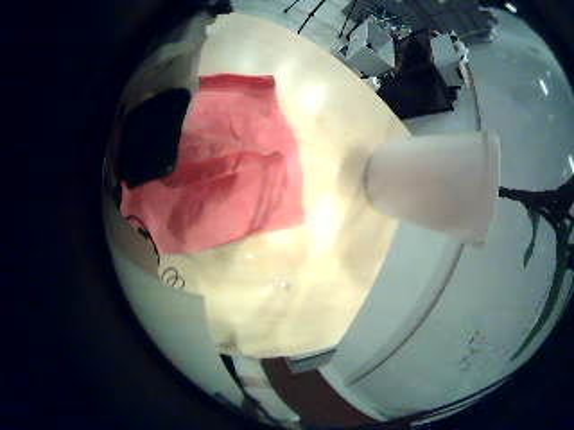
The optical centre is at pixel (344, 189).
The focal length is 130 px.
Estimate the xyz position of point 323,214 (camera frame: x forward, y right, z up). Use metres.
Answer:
(0.218, -0.034, -0.041)

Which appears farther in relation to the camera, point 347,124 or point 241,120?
point 347,124

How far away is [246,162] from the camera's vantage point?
11.8 cm

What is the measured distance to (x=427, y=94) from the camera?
676 millimetres

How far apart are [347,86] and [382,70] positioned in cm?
88.1

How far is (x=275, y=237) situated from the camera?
177 mm

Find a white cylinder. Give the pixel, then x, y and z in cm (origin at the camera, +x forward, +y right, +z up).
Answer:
(440, 180), at (14.3, 11.7, 1.1)

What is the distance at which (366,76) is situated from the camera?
0.817 m

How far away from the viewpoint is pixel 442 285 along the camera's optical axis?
18.72 inches

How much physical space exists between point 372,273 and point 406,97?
41.89 inches

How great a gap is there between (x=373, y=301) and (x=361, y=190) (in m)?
0.853

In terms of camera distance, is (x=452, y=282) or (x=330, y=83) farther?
(x=452, y=282)

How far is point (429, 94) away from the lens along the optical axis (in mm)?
670

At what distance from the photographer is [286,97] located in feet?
0.509

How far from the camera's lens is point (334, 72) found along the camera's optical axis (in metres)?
0.186

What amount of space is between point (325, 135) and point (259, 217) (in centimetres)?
14.9

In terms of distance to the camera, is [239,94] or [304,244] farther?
[304,244]

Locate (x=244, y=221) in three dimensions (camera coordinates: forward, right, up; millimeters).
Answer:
(124, -109, -35)
